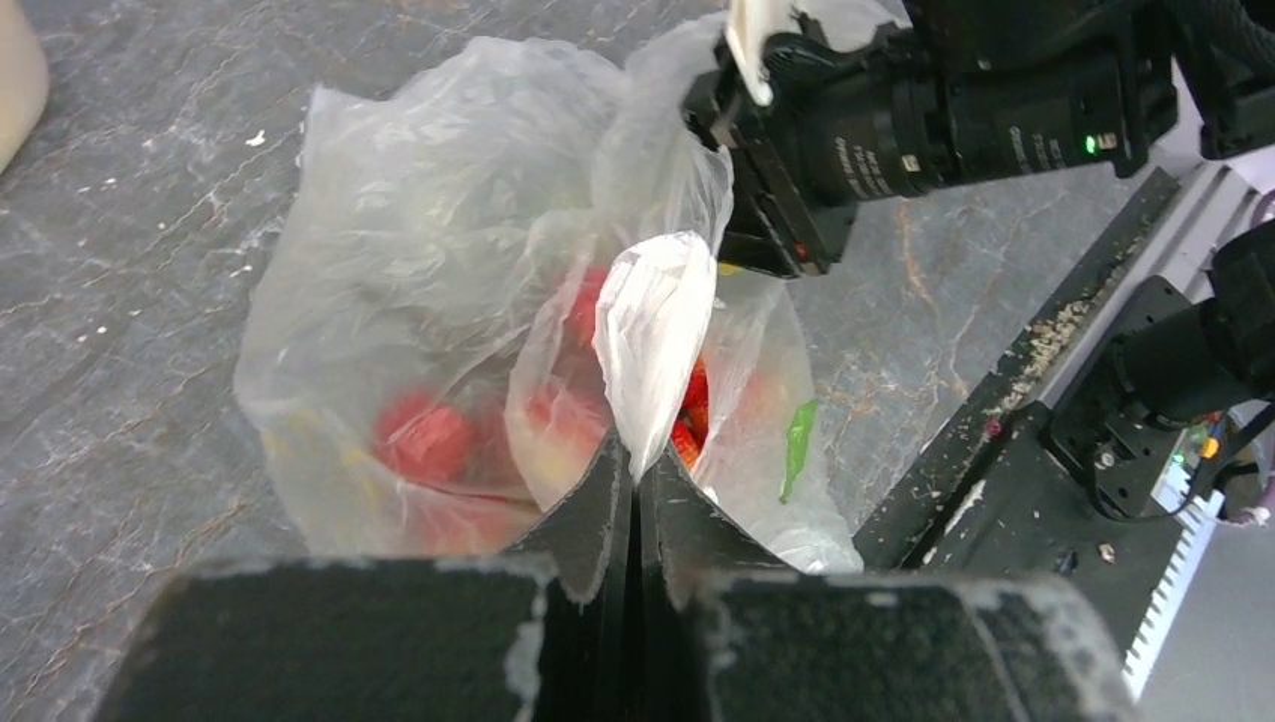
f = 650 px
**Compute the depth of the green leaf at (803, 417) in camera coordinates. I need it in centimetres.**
34.4

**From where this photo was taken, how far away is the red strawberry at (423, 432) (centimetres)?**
29.0

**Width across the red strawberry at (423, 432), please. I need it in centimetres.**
4.4

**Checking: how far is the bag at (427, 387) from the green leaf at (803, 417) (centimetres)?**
19.0

